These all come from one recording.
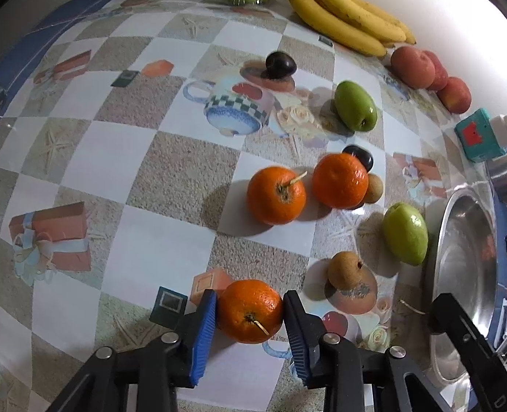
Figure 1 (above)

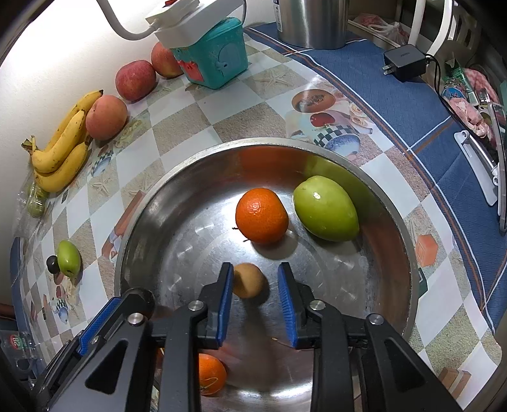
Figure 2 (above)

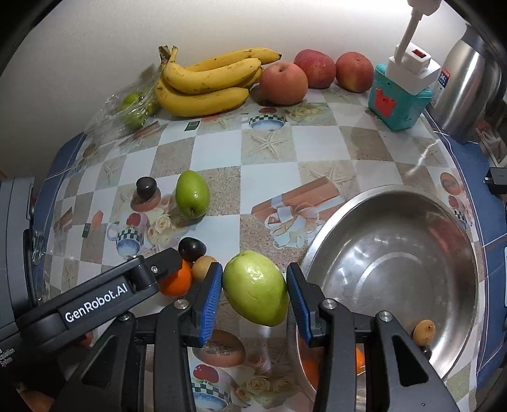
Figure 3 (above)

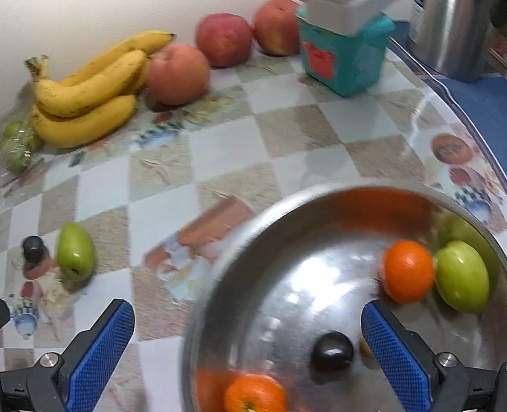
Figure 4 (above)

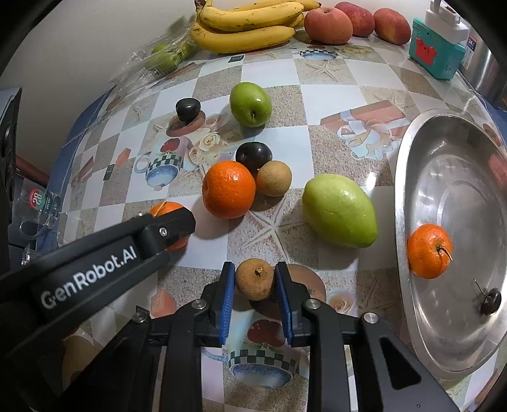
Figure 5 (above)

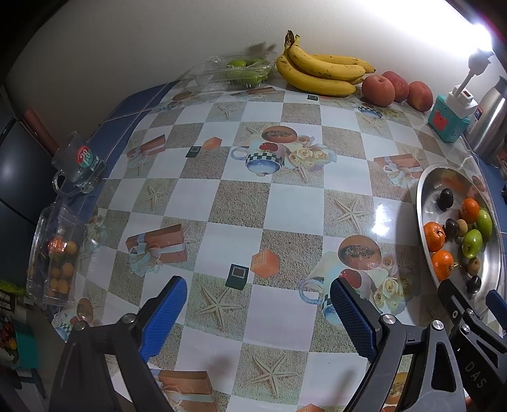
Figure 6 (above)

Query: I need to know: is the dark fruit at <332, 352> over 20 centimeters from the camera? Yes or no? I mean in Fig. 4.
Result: no
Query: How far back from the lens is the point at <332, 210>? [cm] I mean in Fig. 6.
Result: 21.5 centimeters
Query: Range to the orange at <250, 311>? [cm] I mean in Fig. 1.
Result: 10.5 centimeters
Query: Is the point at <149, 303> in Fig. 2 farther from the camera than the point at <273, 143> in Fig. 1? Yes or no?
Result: no
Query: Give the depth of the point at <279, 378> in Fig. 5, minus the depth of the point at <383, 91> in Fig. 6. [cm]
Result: -14.8 centimeters
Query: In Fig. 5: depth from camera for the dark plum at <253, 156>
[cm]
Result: 13.3 centimeters
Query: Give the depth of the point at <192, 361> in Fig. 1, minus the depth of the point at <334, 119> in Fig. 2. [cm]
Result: -11.7 centimeters
